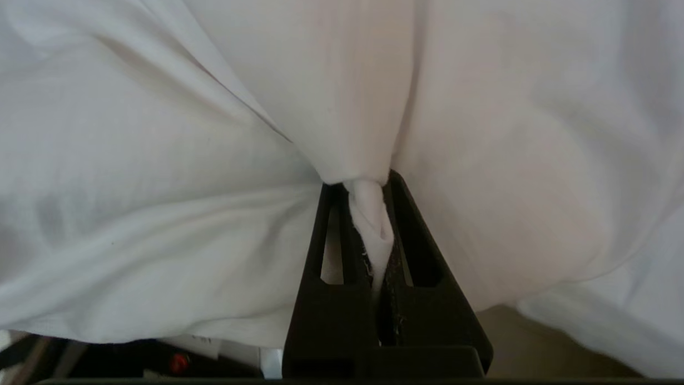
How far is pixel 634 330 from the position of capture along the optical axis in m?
0.270

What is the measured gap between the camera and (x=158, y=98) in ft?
0.533

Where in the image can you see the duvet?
(365, 213)

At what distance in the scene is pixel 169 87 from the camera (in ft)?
0.557

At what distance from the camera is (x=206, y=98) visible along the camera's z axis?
169 mm
